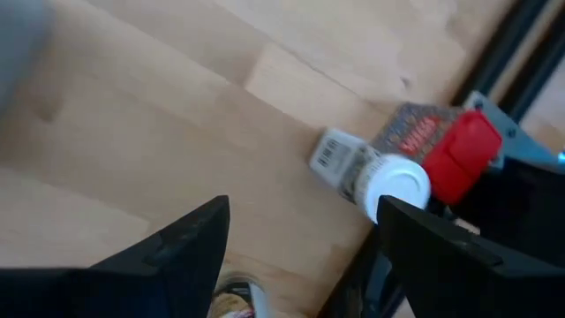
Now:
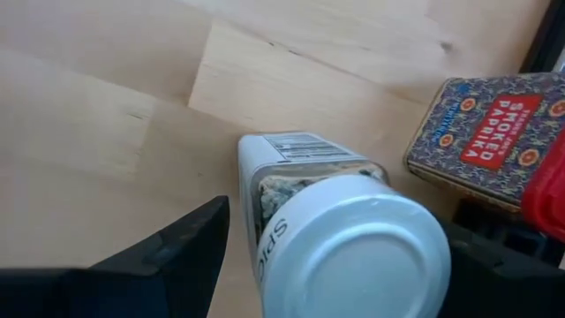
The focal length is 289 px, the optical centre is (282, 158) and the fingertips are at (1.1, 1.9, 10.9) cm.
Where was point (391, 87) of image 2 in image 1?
[369, 101]
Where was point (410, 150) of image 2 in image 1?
[374, 141]
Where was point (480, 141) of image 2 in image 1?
[410, 139]
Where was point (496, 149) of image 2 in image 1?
[416, 144]
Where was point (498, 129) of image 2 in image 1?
[420, 134]
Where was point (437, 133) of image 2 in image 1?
[390, 133]
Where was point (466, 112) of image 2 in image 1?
[408, 123]
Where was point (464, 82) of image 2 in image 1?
[411, 106]
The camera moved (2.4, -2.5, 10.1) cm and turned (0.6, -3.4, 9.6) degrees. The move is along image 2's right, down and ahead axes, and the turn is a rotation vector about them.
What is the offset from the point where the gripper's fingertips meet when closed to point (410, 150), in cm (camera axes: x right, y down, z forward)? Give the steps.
In image 1: (374, 141)
Lens distortion: small
Corrected for the turn = (374, 141) rotated by (-0.6, 3.4, -9.6) degrees = (389, 127)
Parallax in y = 127 − 150 = -23 px
Pixels from centre = 127 − 158 = -31 px
Depth = (focal length × move down − pixels from centre × move ahead) ÷ parallax = (289 × (-2.5) − (-31) × 10.1) ÷ (-23) = (-722.5 − (-313.1)) ÷ (-23) = -409.4 ÷ (-23) = 17.8 cm
Right of the camera = (x − centre x) × depth ÷ focal length = (410 − 282) × 17.8 ÷ 289 = 7.9 cm
Down from the camera = (y − centre y) × depth ÷ focal length = (150 − 158) × 17.8 ÷ 289 = -0.5 cm
Offset = (right, down, depth) − fingertips = (7.9, -0.5, 17.8) − (1.1, 1.9, 10.9) = (6.8, -2.4, 6.9) cm
Is that point where the fingertips would close? no
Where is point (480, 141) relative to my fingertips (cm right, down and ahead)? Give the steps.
In image 1: (410, 139)
Lens distortion: small
Corrected for the turn = (410, 139) rotated by (-0.6, 3.4, -9.6) degrees = (426, 118)
Parallax in x = 426 − 480 = -54 px
Pixels from centre = 426 − 282 = 144 px
Depth = (focal length × move right − pixels from centre × move ahead) ÷ parallax = (289 × 2.4 − 144 × 10.1) ÷ (-54) = (693.6 − 1454.4) ÷ (-54) = -760.8 ÷ (-54) = 14.1 cm
Right of the camera = (x − centre x) × depth ÷ focal length = (480 − 282) × 14.1 ÷ 289 = 9.7 cm
Down from the camera = (y − centre y) × depth ÷ focal length = (141 − 158) × 14.1 ÷ 289 = -0.8 cm
Offset = (right, down, depth) − fingertips = (9.7, -0.8, 14.1) − (1.1, 1.9, 10.9) = (8.6, -2.7, 3.2) cm
Is that point where the fingertips would close? no
